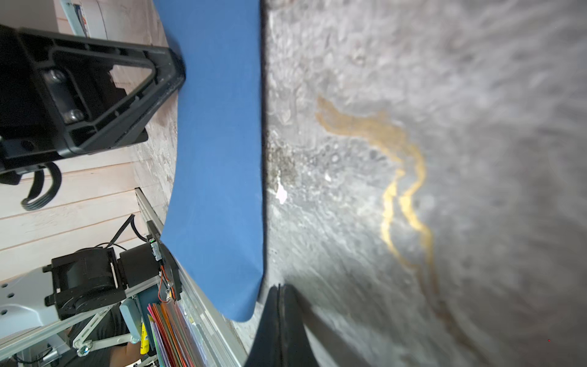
When point (166, 54) and point (383, 312) are compared by camera distance, the farther is point (166, 54).
The distance between the lens and point (445, 201) is 0.04 m.
The camera is separated from point (249, 124) by 0.09 m.
The range from the camera to point (485, 16) is 0.03 m.
